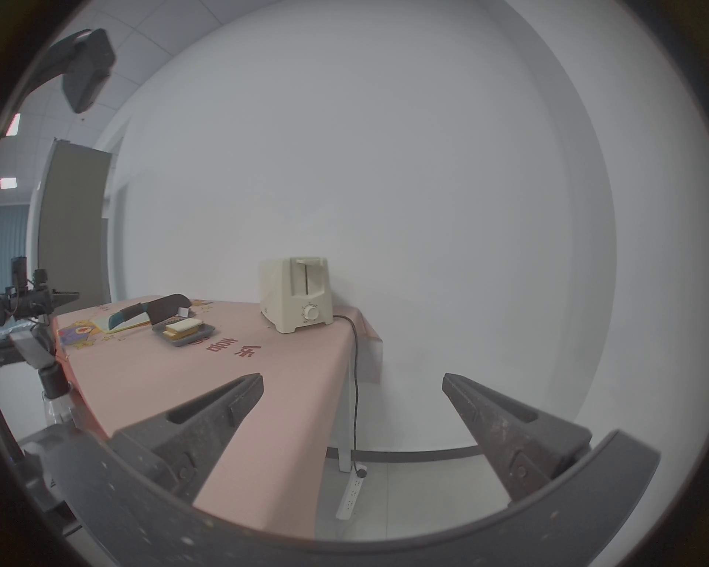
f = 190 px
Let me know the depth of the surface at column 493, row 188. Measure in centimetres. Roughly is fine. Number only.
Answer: 51
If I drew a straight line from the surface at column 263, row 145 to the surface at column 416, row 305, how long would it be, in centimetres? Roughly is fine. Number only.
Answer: 80
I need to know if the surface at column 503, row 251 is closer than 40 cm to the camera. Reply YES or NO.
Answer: NO.
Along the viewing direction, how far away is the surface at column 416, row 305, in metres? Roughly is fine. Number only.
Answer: 0.61
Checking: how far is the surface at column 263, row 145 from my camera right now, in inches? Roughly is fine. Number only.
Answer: 23
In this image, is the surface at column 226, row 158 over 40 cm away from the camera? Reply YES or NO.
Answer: YES.
